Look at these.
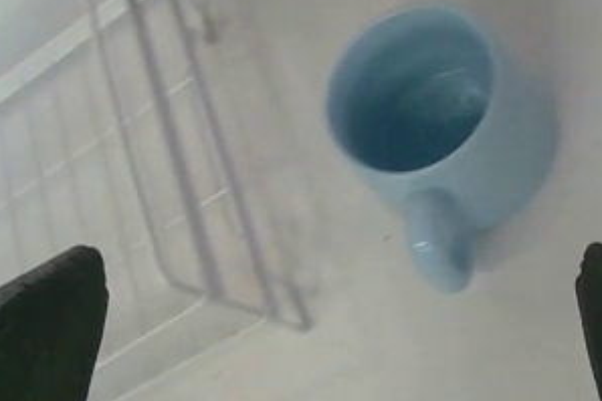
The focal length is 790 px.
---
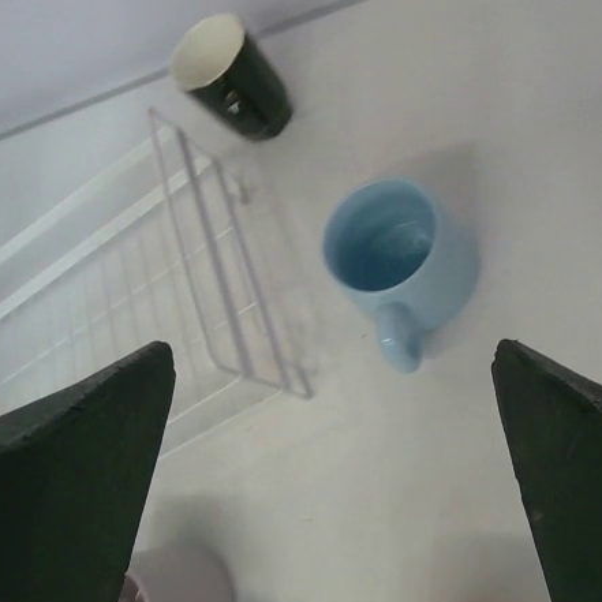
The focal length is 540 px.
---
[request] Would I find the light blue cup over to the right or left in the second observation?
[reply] Right.
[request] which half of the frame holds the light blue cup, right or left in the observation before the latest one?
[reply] Right.
